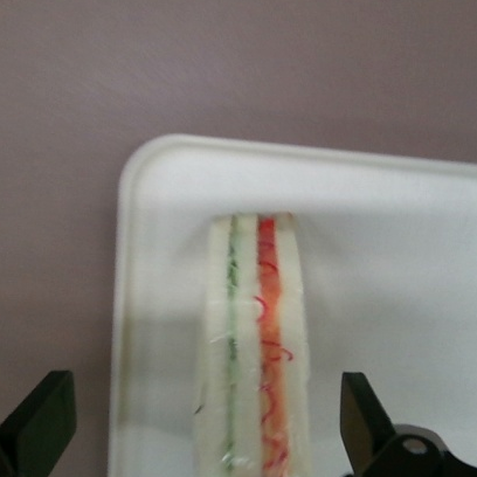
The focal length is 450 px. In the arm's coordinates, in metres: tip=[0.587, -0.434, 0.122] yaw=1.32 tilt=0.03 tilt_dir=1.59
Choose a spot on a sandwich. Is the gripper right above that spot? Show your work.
Sandwich: at (255, 343)
Spot straight below the gripper: (216, 316)
Offset right in the image ≈ 0.019 m
Offset up in the image ≈ -0.009 m
Image right, in the arm's axes = (cos(yaw), sin(yaw)) = (cos(1.32), sin(1.32)) = (0.248, 0.969)
Image up, in the arm's axes = (-sin(yaw), cos(yaw)) = (-0.969, 0.248)
Move = offset right × image right + offset up × image up = 0.019 × (0.248, 0.969) + (-0.009) × (-0.969, 0.248) = (0.013, 0.016) m
Goal = tip + move = (0.587, -0.434) + (0.013, 0.016) = (0.600, -0.418) m
Distance to move = √(0.013² + 0.016²) = 0.021 m
Lined up (within 0.02 m)? 0.021 ≥ 0.02, so no
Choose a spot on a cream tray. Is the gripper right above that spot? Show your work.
Cream tray: at (451, 297)
Spot straight below the gripper: (216, 316)
Offset right in the image ≈ 0.148 m
Offset up in the image ≈ -0.010 m, after correcting for the viewing angle (in raw pixels, the point is above the landing spot)
Image right, in the arm's axes = (cos(yaw), sin(yaw)) = (cos(1.32), sin(1.32)) = (0.248, 0.969)
Image up, in the arm's axes = (-sin(yaw), cos(yaw)) = (-0.969, 0.248)
Move = offset right × image right + offset up × image up = 0.148 × (0.248, 0.969) + (-0.010) × (-0.969, 0.248) = (0.046, 0.141) m
Goal = tip + move = (0.587, -0.434) + (0.046, 0.141) = (0.633, -0.293) m
Distance to move = √(0.046² + 0.141²) = 0.148 m
Lined up (within 0.02 m)? 0.148 ≥ 0.02, so no
